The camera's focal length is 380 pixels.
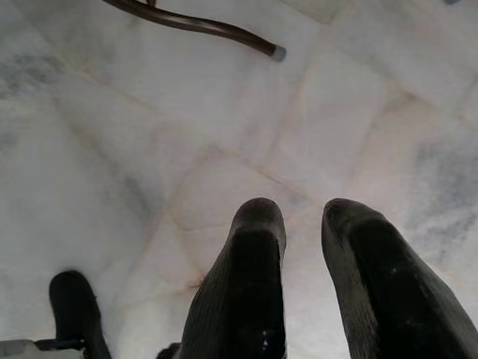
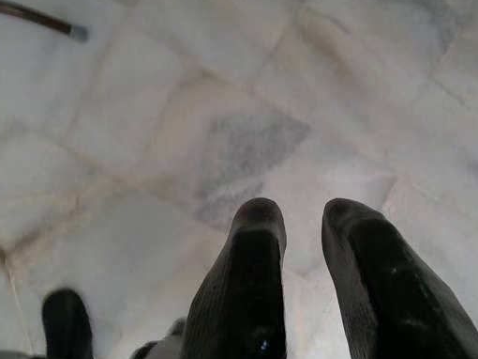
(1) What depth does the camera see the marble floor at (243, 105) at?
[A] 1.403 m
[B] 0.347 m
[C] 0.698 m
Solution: C
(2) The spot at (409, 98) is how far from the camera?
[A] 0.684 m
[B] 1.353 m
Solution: A
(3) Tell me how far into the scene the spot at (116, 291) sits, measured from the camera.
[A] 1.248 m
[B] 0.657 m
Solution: B
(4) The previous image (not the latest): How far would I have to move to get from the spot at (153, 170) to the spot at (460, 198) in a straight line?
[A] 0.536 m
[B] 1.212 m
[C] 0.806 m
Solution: A
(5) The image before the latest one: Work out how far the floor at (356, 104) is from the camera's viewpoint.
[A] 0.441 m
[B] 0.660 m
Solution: B
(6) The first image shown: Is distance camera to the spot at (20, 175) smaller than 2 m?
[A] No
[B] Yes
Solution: B
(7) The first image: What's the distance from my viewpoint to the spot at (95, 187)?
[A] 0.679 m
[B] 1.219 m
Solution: A
